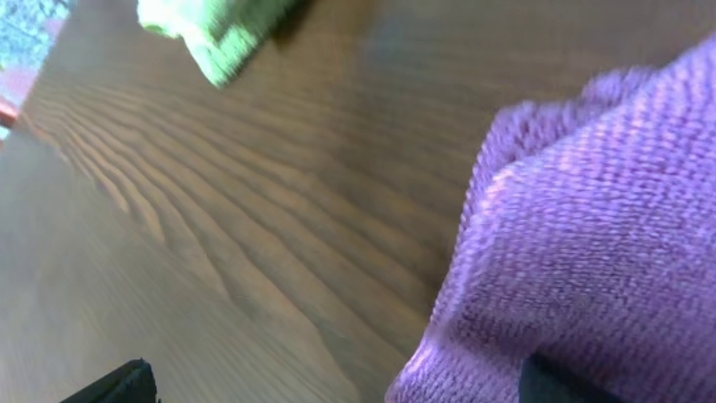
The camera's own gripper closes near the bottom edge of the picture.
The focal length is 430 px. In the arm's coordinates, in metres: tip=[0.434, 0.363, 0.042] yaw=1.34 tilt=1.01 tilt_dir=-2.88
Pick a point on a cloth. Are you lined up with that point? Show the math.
Cloth: at (223, 26)
Spot straight below the gripper: (401, 398)
Offset right in the picture: about -0.074 m
Offset up in the picture: about 0.175 m
Picture right, in the arm's axes = (cos(yaw), sin(yaw)) = (cos(1.34), sin(1.34)) = (0.229, 0.973)
Picture up, in the arm's axes = (-sin(yaw), cos(yaw)) = (-0.973, 0.229)
Move = offset right * picture right + offset up * picture up = -0.074 * (0.229, 0.973) + 0.175 * (-0.973, 0.229) = (-0.187, -0.032) m
New position = tip + move = (0.434, 0.363) + (-0.187, -0.032) = (0.247, 0.331) m
Distance to move = sqrt((-0.187)^2 + (-0.032)^2) = 0.190 m
Lined up (within 0.02 m)? 0.190 >= 0.02, so no
